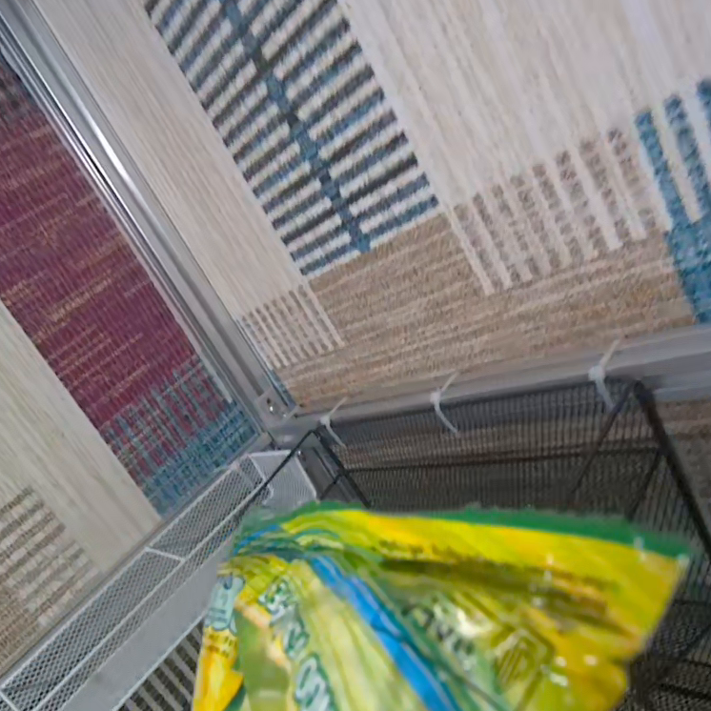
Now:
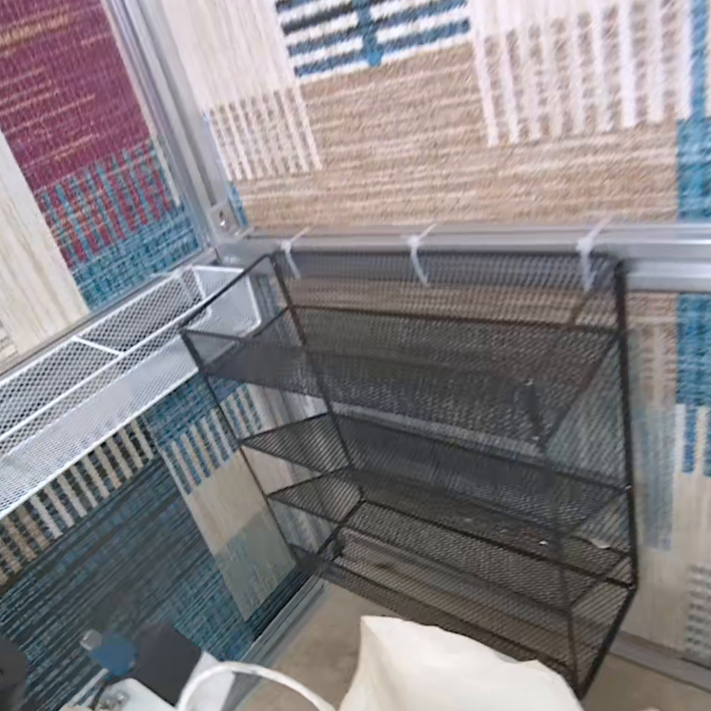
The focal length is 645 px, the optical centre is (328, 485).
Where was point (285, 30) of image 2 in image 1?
[285, 242]
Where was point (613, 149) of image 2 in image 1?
[607, 272]
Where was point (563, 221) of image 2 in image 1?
[580, 346]
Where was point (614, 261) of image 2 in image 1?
[631, 383]
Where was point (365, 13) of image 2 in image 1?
[346, 213]
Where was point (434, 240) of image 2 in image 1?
[456, 391]
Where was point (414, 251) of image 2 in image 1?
[438, 407]
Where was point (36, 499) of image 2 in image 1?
[132, 705]
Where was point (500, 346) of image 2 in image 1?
[542, 484]
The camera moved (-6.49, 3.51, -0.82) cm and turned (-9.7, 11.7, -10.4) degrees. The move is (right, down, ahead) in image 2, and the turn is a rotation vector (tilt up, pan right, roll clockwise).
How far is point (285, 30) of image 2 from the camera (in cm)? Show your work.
Same point in image 1: (285, 242)
Lens distortion: small, but non-square pixels can throw off triangulation
Depth by eye: about 49.2 cm
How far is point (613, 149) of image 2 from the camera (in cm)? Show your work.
Same point in image 1: (607, 272)
Lens distortion: small, but non-square pixels can throw off triangulation
Depth by eye: about 40.3 cm
